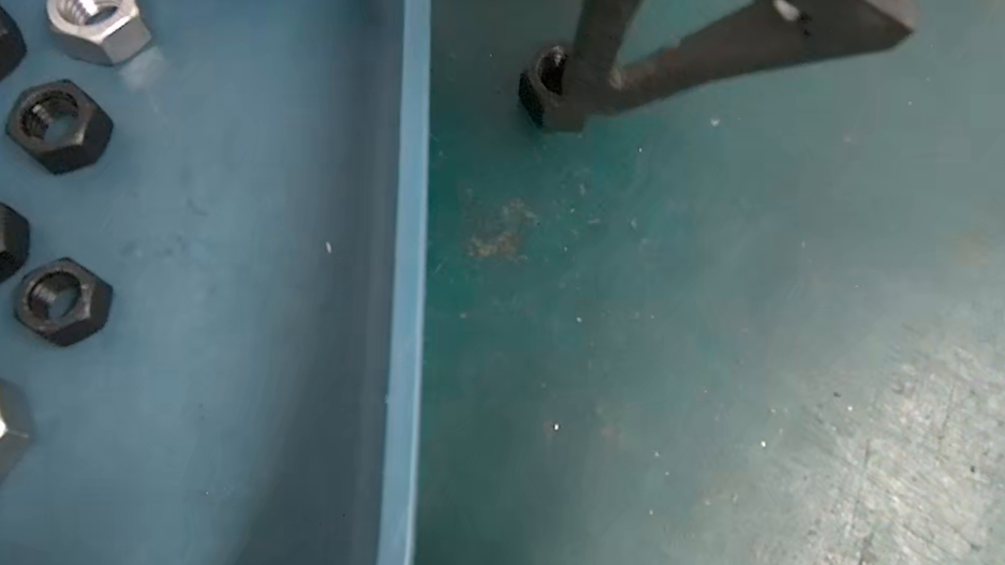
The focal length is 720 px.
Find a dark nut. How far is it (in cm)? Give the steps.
Position in the image: (60, 299)
Edge pixels: (24, 278), (101, 327)
Apparent span = sqrt((101 - 24)**2 + (327 - 278)**2) = 91 px
True span ~ 2.2 cm
Distance = focal length * true span / apparent span = 720 * 2.2 / 91 = 17.4 cm
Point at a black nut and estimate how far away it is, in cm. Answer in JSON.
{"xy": [60, 125], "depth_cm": 20.1}
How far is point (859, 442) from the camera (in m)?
0.200
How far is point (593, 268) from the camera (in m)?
0.208
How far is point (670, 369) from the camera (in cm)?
20.1
